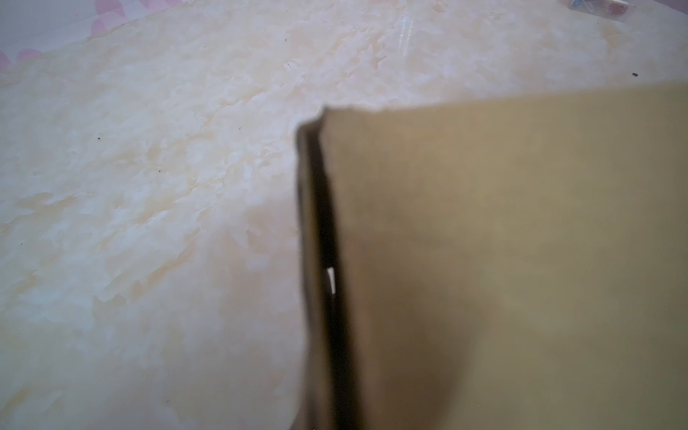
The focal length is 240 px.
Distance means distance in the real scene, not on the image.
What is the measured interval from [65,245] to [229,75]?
0.692 ft

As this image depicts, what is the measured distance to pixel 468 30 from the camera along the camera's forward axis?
303 millimetres

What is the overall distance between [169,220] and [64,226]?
8.5cm

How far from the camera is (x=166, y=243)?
187mm

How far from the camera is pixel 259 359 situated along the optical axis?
0.498 ft

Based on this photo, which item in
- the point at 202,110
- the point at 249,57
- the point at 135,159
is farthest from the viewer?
the point at 249,57

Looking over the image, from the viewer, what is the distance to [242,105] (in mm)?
251

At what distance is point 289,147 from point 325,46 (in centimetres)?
15.2

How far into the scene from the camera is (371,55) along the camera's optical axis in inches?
11.18

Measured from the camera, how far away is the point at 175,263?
18.0cm

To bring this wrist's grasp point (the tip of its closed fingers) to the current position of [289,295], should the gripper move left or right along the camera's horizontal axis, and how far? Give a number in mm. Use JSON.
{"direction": "left", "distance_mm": 31}

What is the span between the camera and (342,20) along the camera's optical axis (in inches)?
12.52

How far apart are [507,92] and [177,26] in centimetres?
41.2

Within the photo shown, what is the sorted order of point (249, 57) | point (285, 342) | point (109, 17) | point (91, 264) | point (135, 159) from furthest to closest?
1. point (109, 17)
2. point (249, 57)
3. point (135, 159)
4. point (91, 264)
5. point (285, 342)

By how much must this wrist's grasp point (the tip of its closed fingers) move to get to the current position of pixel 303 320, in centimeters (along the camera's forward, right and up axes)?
(6.7, -2.0, -1.5)

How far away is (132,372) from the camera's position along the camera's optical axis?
150 mm

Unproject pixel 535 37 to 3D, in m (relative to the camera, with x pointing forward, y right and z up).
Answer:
(0.293, 0.243, 0.200)

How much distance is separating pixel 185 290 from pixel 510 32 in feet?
1.43

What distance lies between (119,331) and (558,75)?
1.487 ft

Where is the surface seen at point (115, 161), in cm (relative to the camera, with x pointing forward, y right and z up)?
(22.2, -20.2, 4.5)

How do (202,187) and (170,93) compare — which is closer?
(202,187)

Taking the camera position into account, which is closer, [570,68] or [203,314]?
[203,314]

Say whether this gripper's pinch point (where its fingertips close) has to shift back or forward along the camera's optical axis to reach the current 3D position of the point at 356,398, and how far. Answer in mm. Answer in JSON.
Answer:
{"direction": "back", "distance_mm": 30}

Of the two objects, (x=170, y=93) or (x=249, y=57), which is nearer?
(x=170, y=93)

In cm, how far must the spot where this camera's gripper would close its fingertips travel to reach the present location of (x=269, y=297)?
8.6

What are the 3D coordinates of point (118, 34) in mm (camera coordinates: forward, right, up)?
(314, -282, 219)

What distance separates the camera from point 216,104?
0.829 ft
